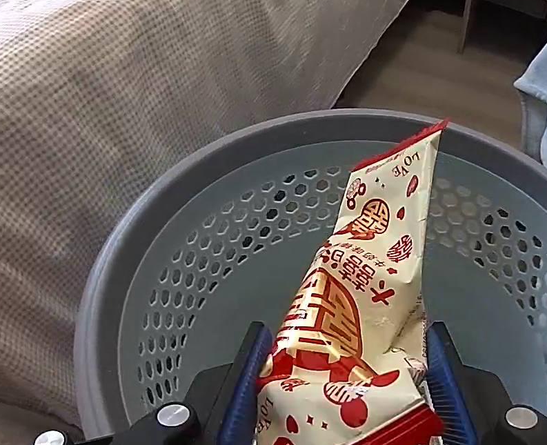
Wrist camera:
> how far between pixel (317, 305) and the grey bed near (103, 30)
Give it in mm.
Around 341 mm, point to point.
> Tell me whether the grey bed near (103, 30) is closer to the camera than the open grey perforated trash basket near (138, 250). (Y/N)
N.
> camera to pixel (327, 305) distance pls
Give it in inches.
The depth is 4.4 in.
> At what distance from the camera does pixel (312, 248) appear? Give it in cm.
Maybe 30.8 cm.
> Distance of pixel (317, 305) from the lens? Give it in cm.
I'd say 11.1 cm.
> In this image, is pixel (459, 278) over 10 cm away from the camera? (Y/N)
Y.
